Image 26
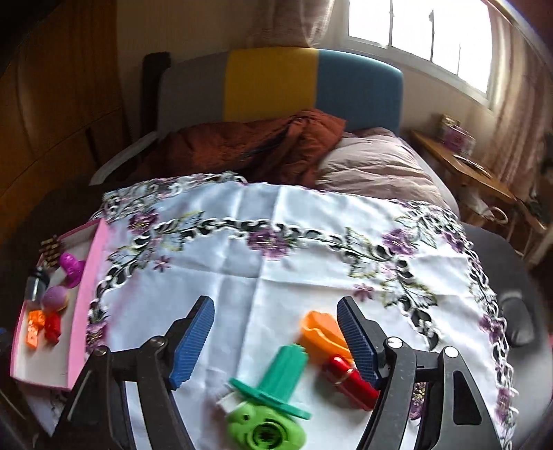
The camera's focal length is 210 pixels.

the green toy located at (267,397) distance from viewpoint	0.13 meters
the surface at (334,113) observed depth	0.71 meters
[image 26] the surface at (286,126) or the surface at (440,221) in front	the surface at (440,221)
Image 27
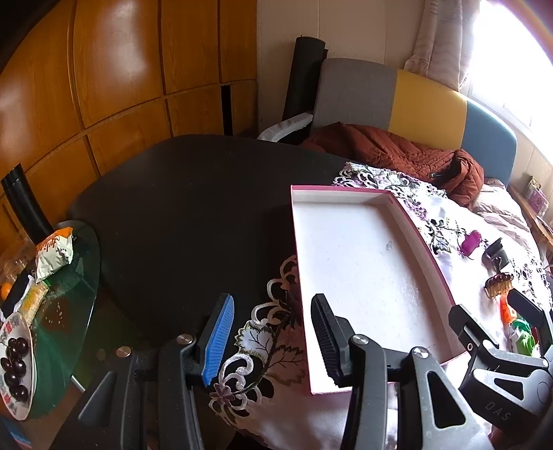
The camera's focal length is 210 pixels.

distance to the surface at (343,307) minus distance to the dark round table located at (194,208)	-0.13 meters
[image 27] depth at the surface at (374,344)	0.07 meters
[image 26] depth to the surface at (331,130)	0.59 meters
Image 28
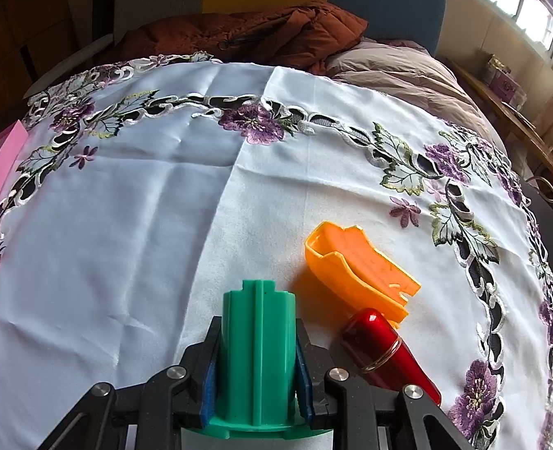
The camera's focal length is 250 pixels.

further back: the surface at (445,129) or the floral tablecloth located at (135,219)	the surface at (445,129)
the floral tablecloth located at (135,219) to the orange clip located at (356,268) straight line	0.13 meters
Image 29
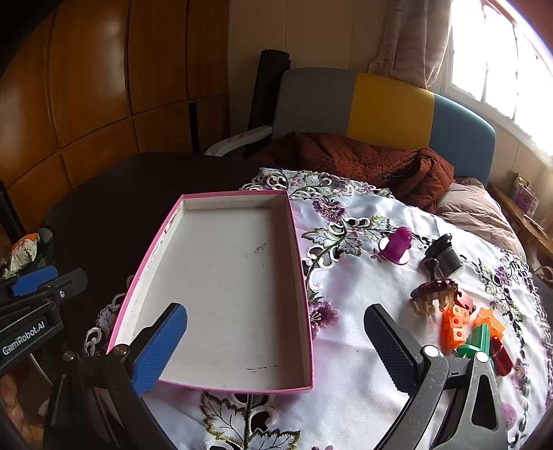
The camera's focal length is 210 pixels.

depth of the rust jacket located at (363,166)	0.65 meters
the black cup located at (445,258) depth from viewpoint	0.25 meters
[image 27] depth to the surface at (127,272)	0.26 meters
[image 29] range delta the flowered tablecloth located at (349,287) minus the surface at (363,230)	-0.09 meters
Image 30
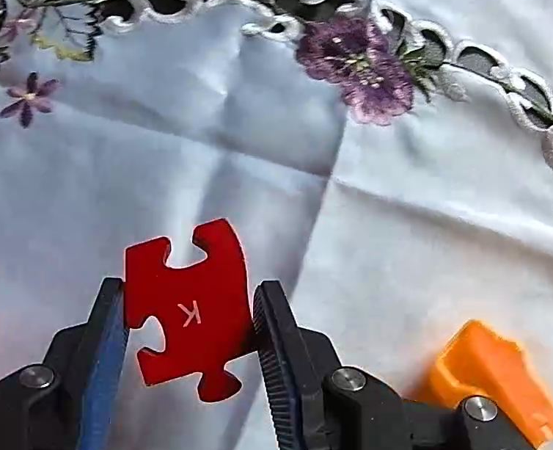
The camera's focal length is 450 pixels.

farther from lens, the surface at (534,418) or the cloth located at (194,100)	the cloth located at (194,100)
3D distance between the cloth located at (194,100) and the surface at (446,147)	0.11 meters
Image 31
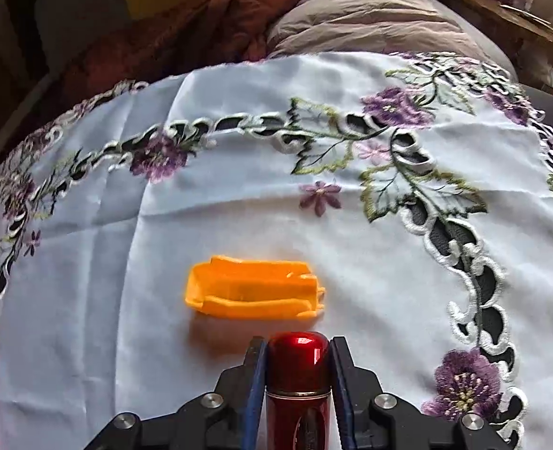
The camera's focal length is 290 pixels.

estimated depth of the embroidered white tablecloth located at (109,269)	0.18 meters
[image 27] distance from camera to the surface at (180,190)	0.40 meters
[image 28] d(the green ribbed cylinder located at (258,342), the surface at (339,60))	0.55 meters
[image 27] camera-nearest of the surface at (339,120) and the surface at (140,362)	the surface at (140,362)
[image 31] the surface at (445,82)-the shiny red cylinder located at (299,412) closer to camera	the shiny red cylinder located at (299,412)
